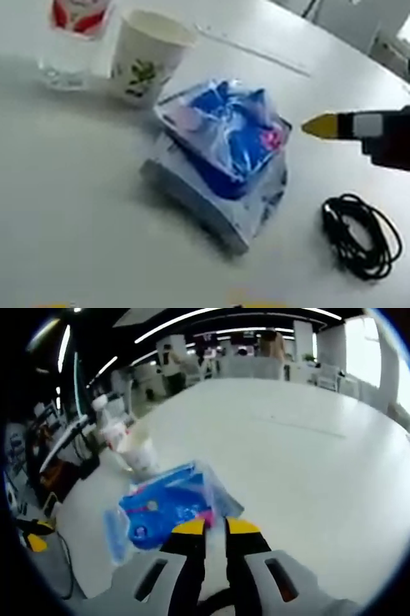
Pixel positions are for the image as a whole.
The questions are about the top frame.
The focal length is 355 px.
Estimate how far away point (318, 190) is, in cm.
37.4
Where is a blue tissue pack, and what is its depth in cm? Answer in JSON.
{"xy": [220, 154], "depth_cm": 29.2}
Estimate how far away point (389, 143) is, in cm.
26.7
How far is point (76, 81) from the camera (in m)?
0.32
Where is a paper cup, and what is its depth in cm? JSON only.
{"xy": [149, 54], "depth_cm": 30.1}
